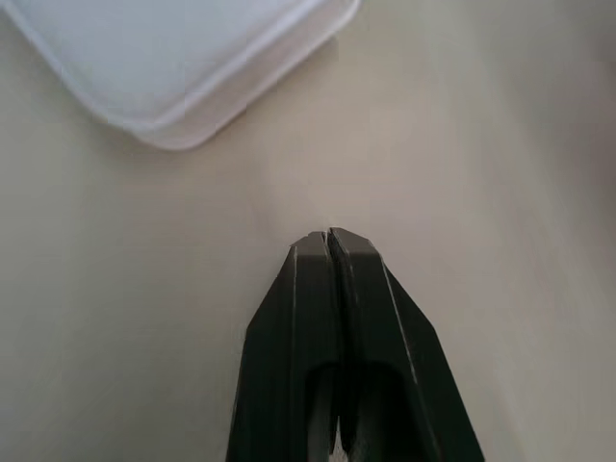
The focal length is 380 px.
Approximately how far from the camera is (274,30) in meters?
0.102

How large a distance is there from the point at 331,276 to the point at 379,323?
15 millimetres

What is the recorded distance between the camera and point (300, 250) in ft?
0.262

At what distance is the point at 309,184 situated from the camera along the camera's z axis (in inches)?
4.26

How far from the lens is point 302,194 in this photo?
107 millimetres

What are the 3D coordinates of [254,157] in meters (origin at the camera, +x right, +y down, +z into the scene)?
(-0.014, -0.021, 0.110)

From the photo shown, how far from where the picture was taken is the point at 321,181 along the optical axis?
0.356 ft

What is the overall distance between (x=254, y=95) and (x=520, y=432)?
0.111 meters

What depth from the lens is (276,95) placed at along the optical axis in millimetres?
114

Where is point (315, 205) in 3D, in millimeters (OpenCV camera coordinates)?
(3, -7, 106)

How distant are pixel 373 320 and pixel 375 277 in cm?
1.0

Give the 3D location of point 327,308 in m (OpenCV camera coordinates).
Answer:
(0.004, 0.013, 0.064)

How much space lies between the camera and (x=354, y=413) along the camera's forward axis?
62 millimetres

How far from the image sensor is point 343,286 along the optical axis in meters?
0.070

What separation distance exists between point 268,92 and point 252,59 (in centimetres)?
1.4

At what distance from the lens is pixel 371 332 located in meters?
0.059
